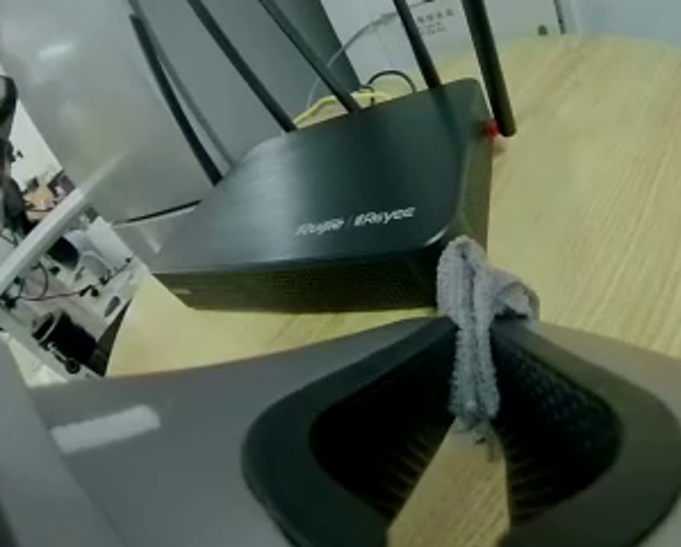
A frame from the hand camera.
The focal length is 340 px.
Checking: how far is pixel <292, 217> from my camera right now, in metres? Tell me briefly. Pixel <292, 217> appears at a camera distance of 0.201m.
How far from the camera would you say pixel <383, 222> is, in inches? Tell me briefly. The range from the camera to pixel <383, 222> is 6.0in.
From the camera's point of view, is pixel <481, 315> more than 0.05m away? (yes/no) yes
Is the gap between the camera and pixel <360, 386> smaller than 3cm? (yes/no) no
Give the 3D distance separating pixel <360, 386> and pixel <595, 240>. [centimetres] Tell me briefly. A straight line from pixel <360, 386> to pixel <595, 240> would be 12.4cm long.
